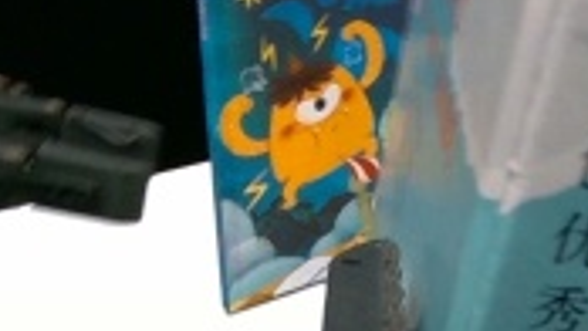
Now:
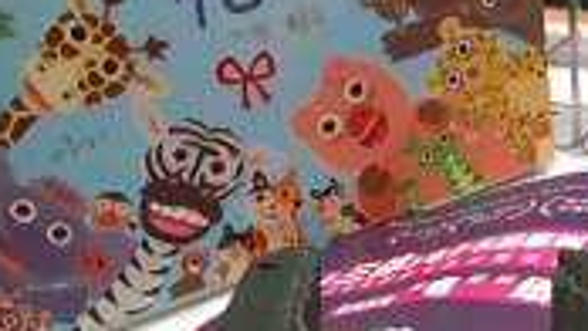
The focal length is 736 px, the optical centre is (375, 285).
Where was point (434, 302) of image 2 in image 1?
out of view
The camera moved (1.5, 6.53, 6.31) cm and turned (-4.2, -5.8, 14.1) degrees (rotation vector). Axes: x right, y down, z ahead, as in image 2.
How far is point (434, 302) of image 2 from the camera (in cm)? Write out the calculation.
Match in image 1: out of view, so can't triangulate
Depth by eye ≈ 22.1 cm
